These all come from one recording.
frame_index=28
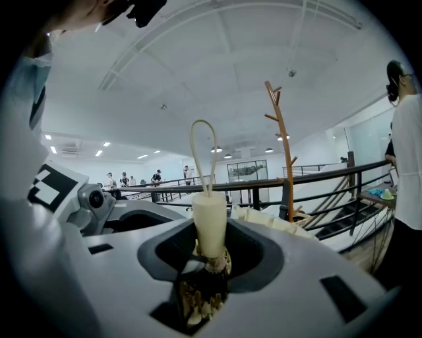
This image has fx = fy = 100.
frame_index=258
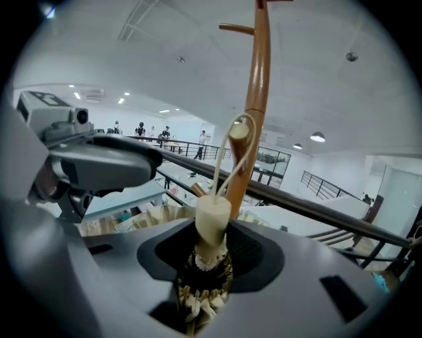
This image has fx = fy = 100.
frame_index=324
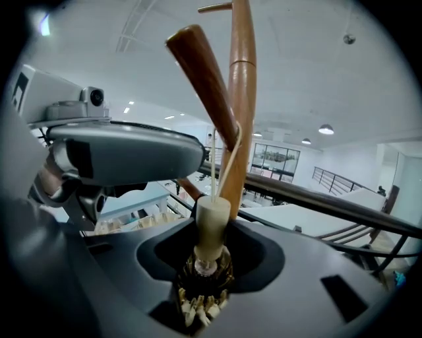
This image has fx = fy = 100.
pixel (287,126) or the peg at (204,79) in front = peg at (204,79)
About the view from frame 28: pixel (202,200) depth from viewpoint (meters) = 0.09
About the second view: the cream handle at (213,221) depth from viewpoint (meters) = 0.08
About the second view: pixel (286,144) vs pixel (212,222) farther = pixel (286,144)
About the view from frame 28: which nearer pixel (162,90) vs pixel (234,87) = pixel (162,90)
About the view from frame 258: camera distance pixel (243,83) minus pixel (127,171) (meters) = 2.48
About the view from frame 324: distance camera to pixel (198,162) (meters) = 0.06
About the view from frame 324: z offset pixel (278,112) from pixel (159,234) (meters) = 3.47
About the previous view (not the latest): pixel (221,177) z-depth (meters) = 0.56
